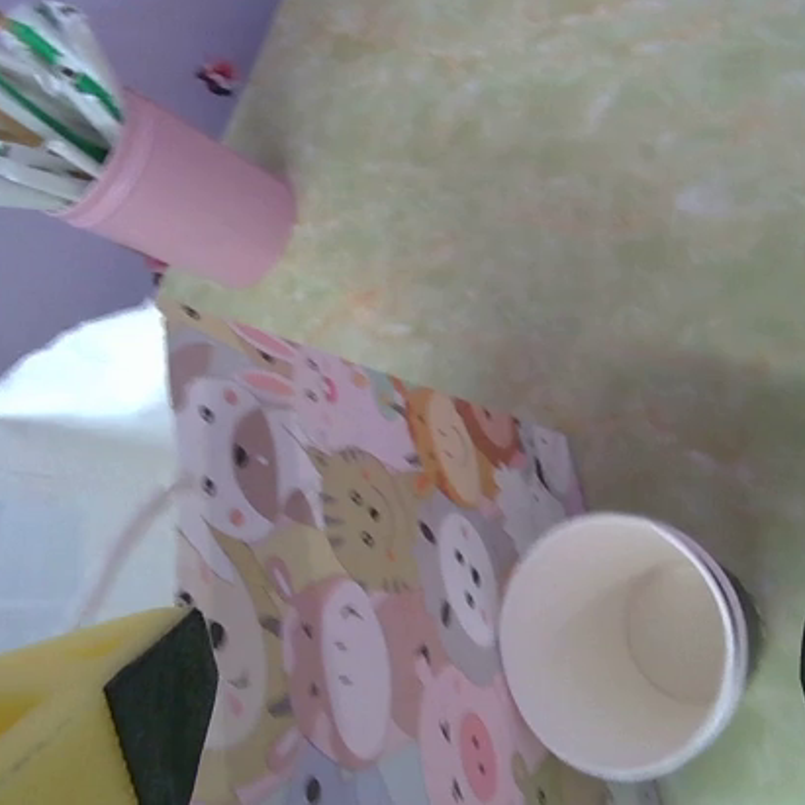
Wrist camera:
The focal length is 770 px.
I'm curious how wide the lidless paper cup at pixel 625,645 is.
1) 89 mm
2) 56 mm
1
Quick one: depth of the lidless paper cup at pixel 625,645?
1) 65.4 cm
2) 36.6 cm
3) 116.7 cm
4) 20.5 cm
2
